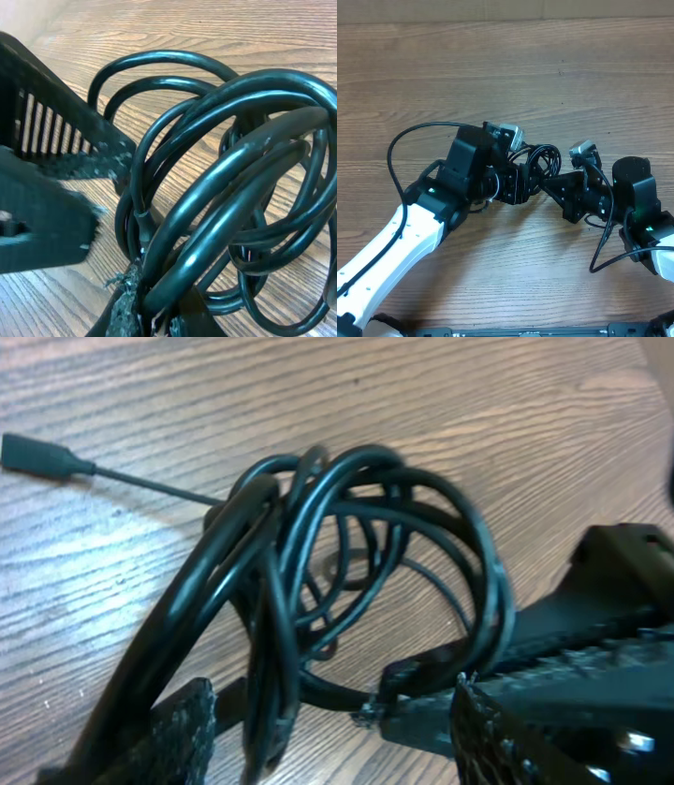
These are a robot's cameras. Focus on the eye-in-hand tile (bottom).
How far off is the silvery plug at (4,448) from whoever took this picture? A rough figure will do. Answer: About 0.19m
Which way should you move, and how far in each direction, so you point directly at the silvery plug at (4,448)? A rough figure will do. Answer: Left: 0.15m; up: 0.03m
